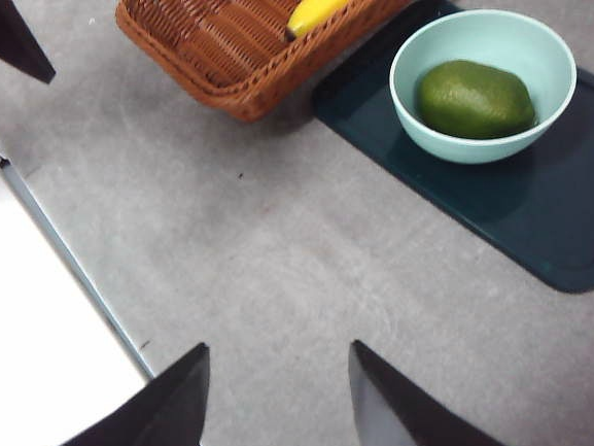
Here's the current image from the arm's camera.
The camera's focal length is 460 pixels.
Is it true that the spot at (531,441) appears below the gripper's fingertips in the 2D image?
yes
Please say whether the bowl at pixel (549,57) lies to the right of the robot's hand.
yes
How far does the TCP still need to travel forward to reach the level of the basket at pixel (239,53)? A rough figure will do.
38 centimeters
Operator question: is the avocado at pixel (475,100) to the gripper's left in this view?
no
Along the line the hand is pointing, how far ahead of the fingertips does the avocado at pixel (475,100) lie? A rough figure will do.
23 centimeters
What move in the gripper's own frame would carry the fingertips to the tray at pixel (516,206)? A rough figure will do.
17 centimeters to the right, 2 centimeters down, 22 centimeters forward
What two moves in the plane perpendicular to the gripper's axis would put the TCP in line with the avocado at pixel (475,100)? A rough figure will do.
14 centimeters to the right, 5 centimeters up
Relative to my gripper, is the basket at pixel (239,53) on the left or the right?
left
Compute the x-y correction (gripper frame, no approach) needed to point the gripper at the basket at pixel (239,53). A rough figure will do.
4 centimeters to the left, 8 centimeters up
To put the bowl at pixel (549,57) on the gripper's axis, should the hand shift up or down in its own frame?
up
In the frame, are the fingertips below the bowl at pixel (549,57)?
yes
